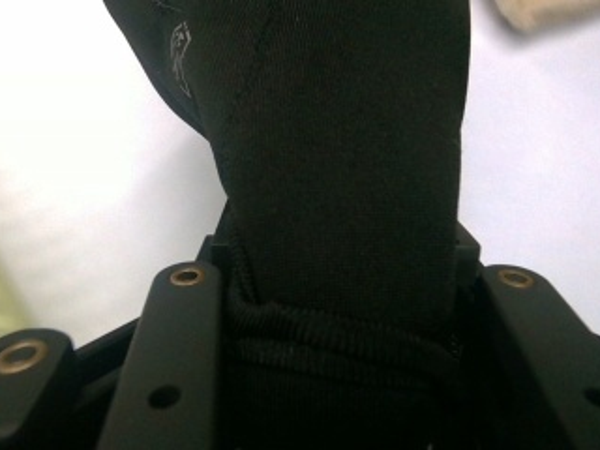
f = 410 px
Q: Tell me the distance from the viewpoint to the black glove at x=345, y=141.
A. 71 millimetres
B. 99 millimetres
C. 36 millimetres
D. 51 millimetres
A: A.
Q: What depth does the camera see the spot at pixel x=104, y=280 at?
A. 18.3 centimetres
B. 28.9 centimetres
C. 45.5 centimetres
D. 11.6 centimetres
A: A.
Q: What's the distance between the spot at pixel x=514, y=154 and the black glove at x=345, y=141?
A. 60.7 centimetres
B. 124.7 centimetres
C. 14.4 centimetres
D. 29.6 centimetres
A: C.
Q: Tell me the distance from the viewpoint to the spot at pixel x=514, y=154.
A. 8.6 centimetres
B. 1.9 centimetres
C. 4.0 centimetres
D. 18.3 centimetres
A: D.
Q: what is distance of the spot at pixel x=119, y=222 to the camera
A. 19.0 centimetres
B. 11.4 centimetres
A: A.
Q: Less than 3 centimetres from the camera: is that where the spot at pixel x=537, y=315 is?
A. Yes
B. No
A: B.
